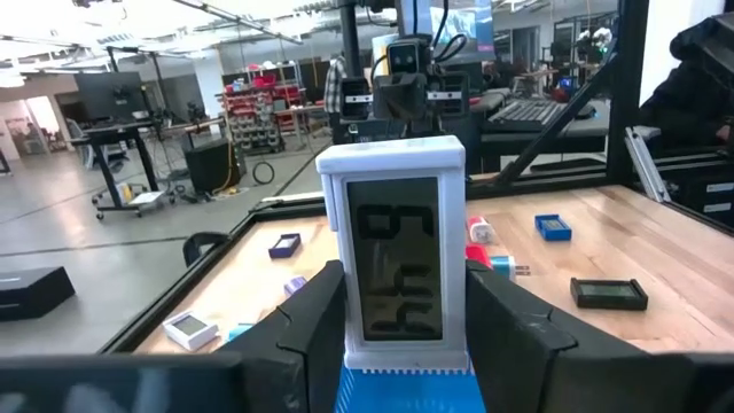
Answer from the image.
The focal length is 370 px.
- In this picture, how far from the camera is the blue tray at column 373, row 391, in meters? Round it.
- 0.30 m
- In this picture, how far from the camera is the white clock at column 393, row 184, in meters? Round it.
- 0.09 m
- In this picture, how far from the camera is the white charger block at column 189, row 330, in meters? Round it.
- 0.41 m
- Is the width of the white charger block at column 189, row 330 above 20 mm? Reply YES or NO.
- YES
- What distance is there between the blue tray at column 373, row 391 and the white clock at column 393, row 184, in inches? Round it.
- 10 in
